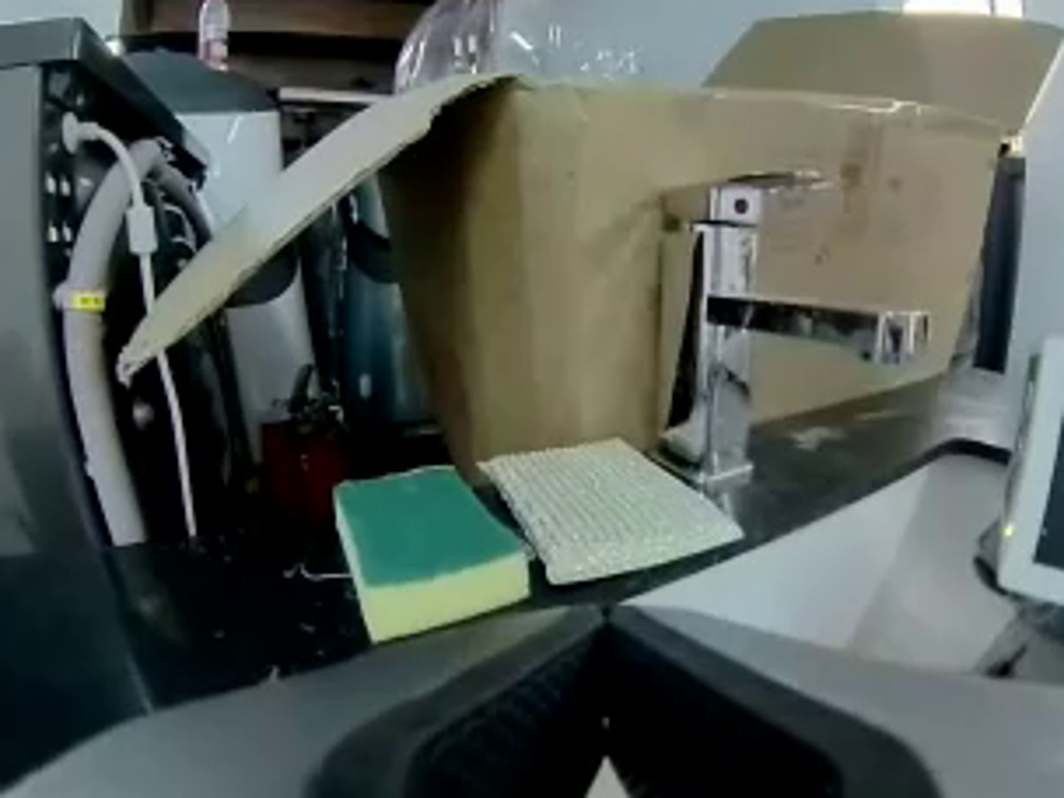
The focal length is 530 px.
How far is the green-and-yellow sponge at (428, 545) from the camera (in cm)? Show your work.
Actual size ≈ 6.1 cm
Opposite edges: (349, 567), (505, 525)
Apparent size = sqrt((505 - 349)^2 + (567 - 525)^2) = 162 px
Distance from the camera = focal length * actual size / apparent size = 530 * 6.1 / 162 = 20.0 cm
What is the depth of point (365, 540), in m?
0.19
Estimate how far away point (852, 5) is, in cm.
74.4
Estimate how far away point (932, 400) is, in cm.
45.9
